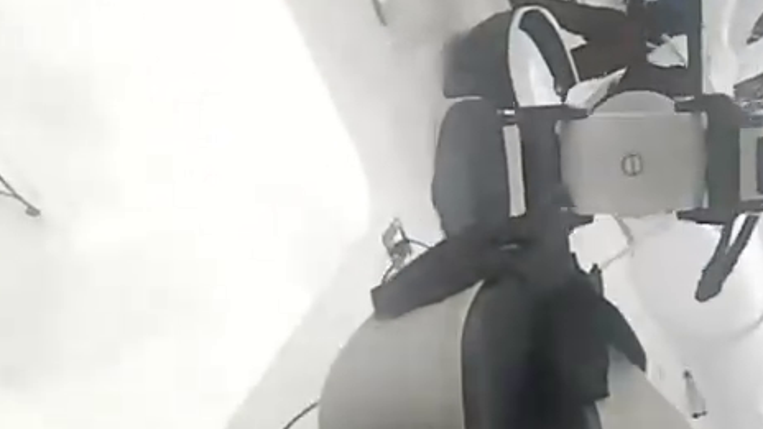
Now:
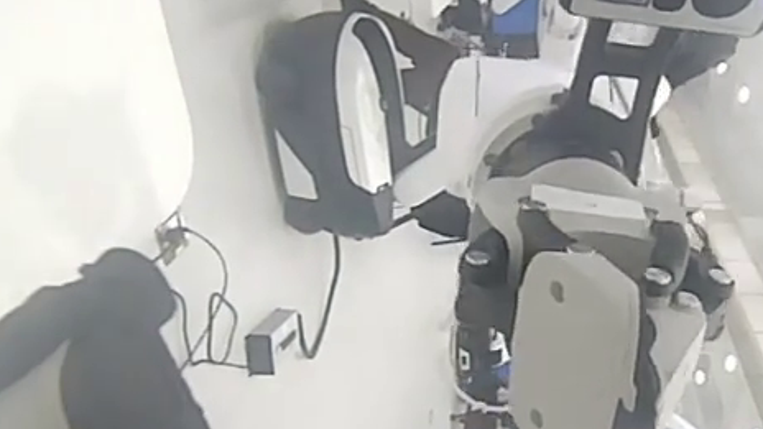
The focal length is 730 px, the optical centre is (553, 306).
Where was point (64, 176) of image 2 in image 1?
[279, 230]
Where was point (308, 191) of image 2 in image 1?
hidden
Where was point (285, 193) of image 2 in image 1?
hidden
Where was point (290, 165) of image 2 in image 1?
hidden
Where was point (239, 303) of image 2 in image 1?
hidden
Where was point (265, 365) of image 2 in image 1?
hidden
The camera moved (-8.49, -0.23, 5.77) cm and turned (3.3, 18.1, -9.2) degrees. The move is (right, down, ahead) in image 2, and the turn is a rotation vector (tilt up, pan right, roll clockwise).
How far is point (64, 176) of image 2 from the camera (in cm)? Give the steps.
In image 1: (279, 230)
Lens distortion: small
With the camera's turn undone = (279, 230) rotated by (-3.3, -18.1, 9.2) degrees = (-10, 190)
Disparity in x = -10 − 64 = -74 px
Pixels from centre = -10 − 553 = -563 px
Depth = (focal length × move right − pixels from centre × move ahead) / disparity = (730 × (-8.49) − (-563) × 5.77) / (-74) = (-6197.7 − (-3248.51)) / (-74) = -2949.19 / (-74) = 39.9 cm
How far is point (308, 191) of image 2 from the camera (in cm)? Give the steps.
In image 1: hidden, so can't triangulate
Depth ≈ 238.0 cm
